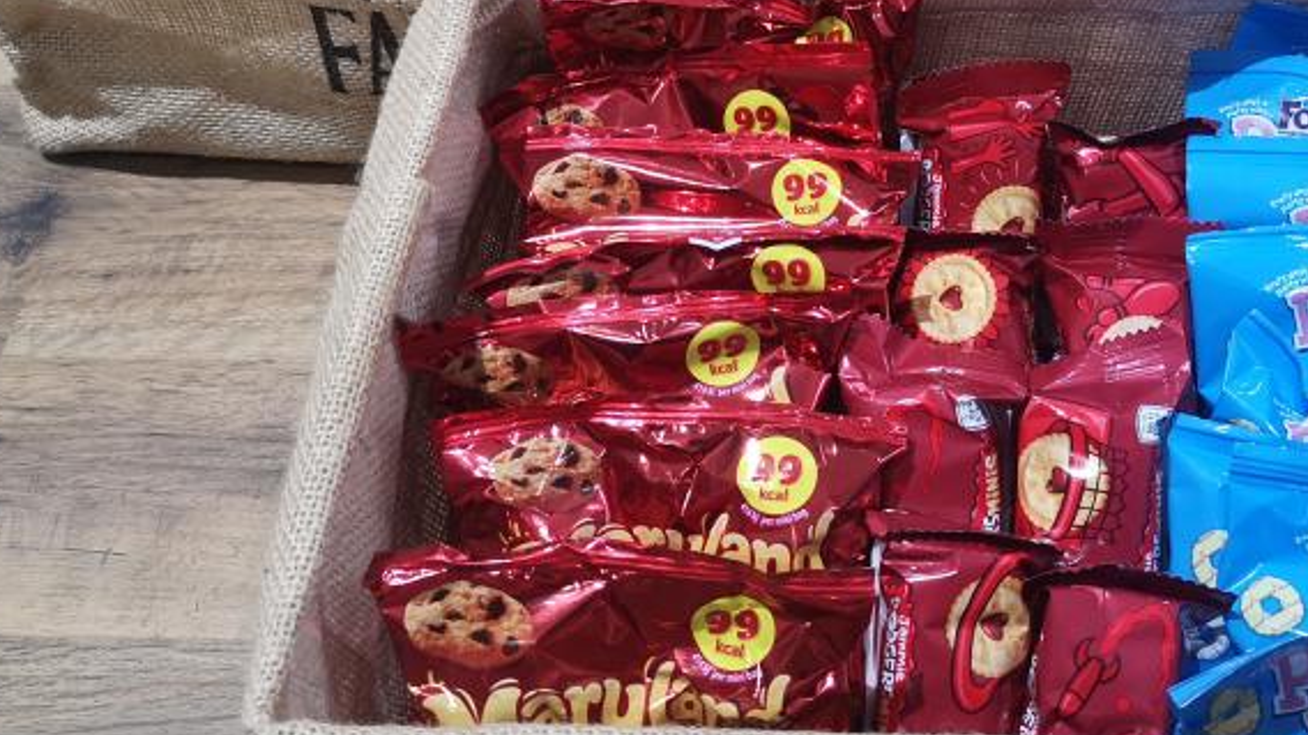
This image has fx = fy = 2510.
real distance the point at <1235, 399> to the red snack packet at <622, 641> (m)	0.18
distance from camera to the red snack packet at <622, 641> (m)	0.65
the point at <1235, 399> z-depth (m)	0.70
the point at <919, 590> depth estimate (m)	0.65
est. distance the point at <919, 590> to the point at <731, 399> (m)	0.08
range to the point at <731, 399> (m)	0.69
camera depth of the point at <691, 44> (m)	0.75
